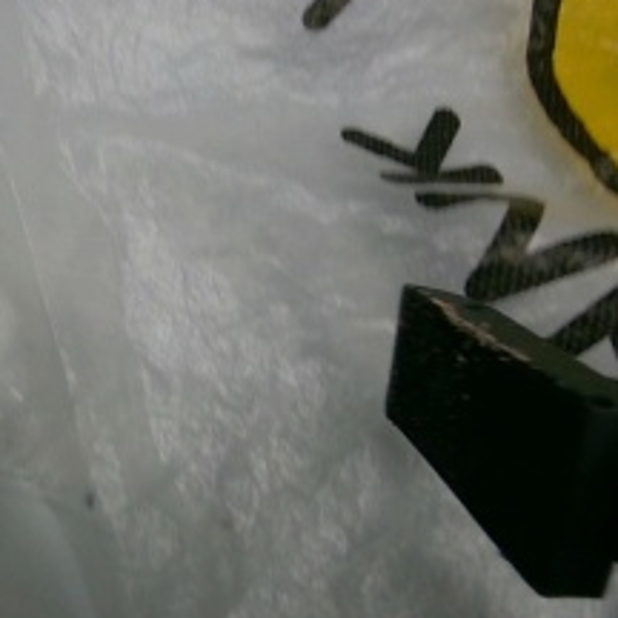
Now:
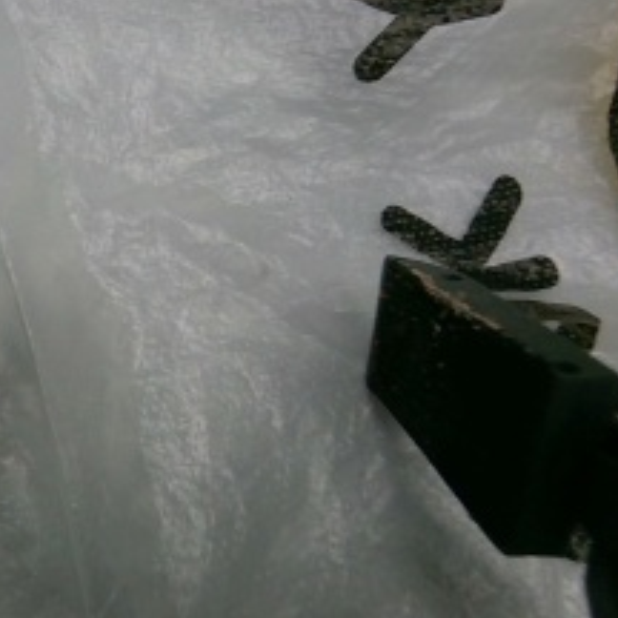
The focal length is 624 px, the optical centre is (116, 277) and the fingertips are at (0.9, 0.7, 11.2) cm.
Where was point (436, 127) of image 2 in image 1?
[378, 68]
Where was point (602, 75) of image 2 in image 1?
[517, 25]
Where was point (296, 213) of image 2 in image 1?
[265, 142]
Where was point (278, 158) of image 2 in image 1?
[244, 99]
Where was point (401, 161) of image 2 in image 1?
[351, 98]
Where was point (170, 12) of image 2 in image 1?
out of view
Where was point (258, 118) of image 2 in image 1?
[223, 64]
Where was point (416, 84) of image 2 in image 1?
[357, 32]
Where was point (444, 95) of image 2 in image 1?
[383, 42]
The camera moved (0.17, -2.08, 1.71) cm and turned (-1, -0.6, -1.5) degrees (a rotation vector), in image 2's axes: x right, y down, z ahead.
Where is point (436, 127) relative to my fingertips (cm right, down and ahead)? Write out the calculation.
In image 1: (378, 68)
Lens distortion: small
With the camera's turn undone = (378, 68) rotated by (1, 0.6, 1.5) degrees = (393, 62)
Disparity in y = 62 - 127 = -65 px
Pixels from centre = 62 - 277 = -215 px
Depth = (focal length · move down - pixels from centre · move ahead) / disparity = (624 · (-2.08) - (-215) · 1.71) / (-65) = (-1297.92 - (-367.65)) / (-65) = -930.27 / (-65) = 14.3 cm
Right of the camera = (x - centre x) · depth / focal length = (436 - 116) · 14.3 / 624 = 7.3 cm
Down from the camera = (y - centre y) · depth / focal length = (127 - 277) · 14.3 / 624 = -3.4 cm
From the fingertips = (right, down, depth) - fingertips = (7.3, -3.4, 14.3) - (0.9, 0.7, 11.2) = (6.4, -4.1, 3.1) cm
Between the fingers? no
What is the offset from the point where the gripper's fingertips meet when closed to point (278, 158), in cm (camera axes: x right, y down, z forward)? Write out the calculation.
In image 1: (244, 99)
Lens distortion: small
With the camera's turn undone = (244, 99) rotated by (1, 0.6, 1.5) degrees = (256, 90)
Disparity in y = 90 - 158 = -68 px
Pixels from centre = 90 - 277 = -187 px
Depth = (focal length · move down - pixels from centre · move ahead) / disparity = (624 · (-2.08) - (-187) · 1.71) / (-68) = (-1297.92 - (-319.77)) / (-68) = -978.15 / (-68) = 14.4 cm
Right of the camera = (x - centre x) · depth / focal length = (278 - 116) · 14.4 / 624 = 3.7 cm
Down from the camera = (y - centre y) · depth / focal length = (158 - 277) · 14.4 / 624 = -2.7 cm
From the fingertips = (right, down, depth) - fingertips = (3.7, -2.7, 14.4) - (0.9, 0.7, 11.2) = (2.8, -3.4, 3.2) cm
Between the fingers? no
